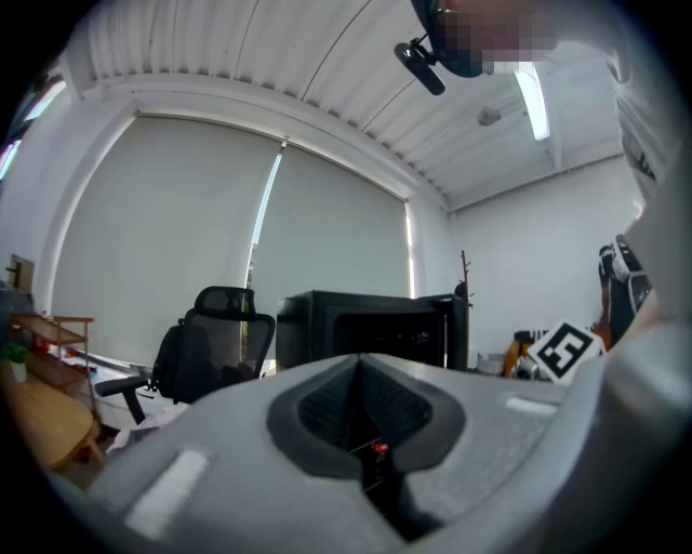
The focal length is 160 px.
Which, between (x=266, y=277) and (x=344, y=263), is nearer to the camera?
(x=266, y=277)

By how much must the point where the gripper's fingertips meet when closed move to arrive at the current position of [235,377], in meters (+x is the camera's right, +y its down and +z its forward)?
(-0.556, 0.422, 0.479)

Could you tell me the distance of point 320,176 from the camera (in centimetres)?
143.4

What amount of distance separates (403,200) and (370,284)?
1.374 metres

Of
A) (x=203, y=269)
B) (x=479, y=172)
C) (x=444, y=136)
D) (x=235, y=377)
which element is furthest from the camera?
(x=479, y=172)

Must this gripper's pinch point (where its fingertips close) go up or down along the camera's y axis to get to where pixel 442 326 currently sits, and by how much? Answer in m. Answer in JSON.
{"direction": "down", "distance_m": 0.086}

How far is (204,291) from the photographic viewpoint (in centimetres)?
66.1

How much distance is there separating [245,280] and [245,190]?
2.316 feet

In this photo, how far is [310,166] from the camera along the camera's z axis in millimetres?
1386

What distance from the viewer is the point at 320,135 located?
129.3 cm

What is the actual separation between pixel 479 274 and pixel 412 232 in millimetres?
1313

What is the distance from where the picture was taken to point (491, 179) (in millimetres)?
1821

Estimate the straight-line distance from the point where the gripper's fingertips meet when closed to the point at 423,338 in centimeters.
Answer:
37.7

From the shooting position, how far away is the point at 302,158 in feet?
4.410

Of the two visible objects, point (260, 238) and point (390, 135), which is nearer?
point (260, 238)

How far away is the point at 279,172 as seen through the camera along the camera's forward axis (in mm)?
1211

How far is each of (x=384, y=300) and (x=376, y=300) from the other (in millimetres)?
18

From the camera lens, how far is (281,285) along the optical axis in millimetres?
1144

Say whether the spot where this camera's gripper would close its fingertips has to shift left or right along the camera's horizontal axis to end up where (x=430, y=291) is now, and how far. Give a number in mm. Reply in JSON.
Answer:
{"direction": "right", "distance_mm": 936}

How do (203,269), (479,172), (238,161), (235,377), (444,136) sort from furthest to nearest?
(479,172)
(444,136)
(238,161)
(203,269)
(235,377)

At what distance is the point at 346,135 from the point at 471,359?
3.183 meters

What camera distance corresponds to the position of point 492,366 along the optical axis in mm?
1433

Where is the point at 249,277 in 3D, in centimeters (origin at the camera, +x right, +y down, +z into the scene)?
(-72.6, 1.6, 103.0)

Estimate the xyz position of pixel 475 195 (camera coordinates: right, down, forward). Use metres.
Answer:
(1.973, -1.292, 2.108)

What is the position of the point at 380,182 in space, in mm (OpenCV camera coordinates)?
(339, -1159, 1854)

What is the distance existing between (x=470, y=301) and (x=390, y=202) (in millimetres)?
1933
